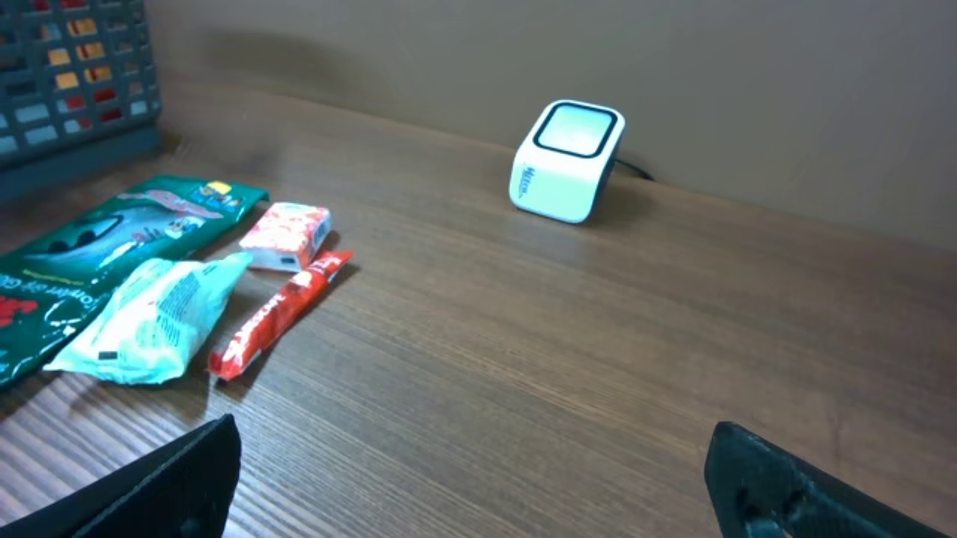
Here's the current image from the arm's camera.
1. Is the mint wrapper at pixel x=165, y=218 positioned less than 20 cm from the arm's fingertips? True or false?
False.
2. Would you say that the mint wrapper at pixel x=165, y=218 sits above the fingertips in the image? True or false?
True.
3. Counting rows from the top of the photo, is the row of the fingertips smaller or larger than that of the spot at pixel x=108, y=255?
Larger.
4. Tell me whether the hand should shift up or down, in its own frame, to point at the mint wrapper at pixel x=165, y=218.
Down.
